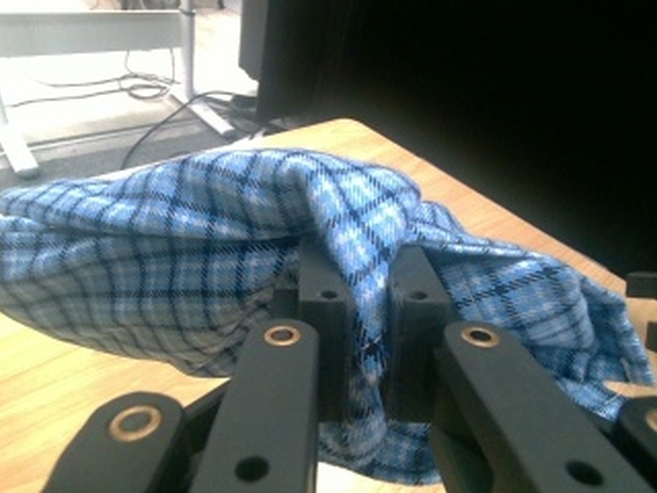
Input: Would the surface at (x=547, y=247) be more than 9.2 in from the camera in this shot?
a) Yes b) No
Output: a
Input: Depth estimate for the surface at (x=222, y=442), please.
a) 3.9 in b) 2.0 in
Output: b
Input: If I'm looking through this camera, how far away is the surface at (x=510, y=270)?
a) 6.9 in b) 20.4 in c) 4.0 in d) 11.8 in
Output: c
